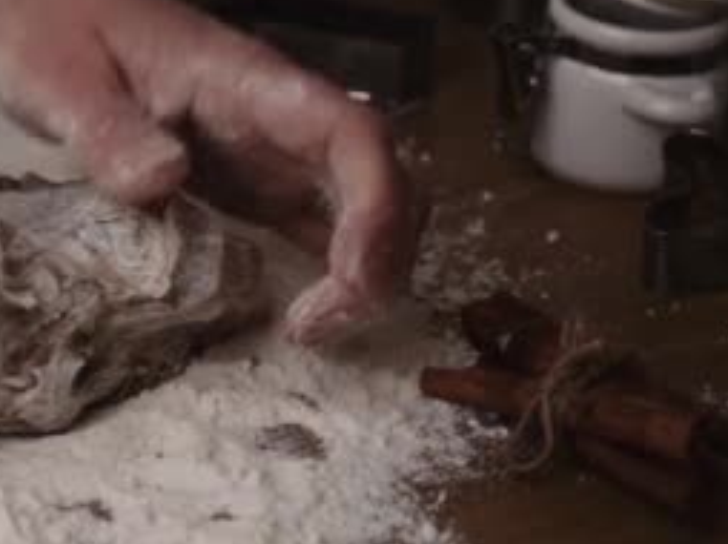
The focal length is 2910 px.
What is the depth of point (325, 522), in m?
0.70
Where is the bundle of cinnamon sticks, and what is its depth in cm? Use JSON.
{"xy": [597, 413], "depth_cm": 70.7}
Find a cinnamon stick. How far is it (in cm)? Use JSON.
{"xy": [586, 413], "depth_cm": 71.0}
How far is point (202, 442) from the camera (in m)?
0.73
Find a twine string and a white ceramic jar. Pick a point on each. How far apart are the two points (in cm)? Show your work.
Twine string: pixel (563, 393), depth ~ 71.3 cm
White ceramic jar: pixel (634, 50), depth ~ 83.8 cm
Offset across the image ~ 10.7 cm
Depth offset = 83.8 - 71.3 = 12.5 cm
Straight-line distance = sqrt(offset across the image**2 + depth offset**2) = sqrt(10.7**2 + 12.5**2) = 16.5 cm
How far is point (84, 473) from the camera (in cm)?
71.7
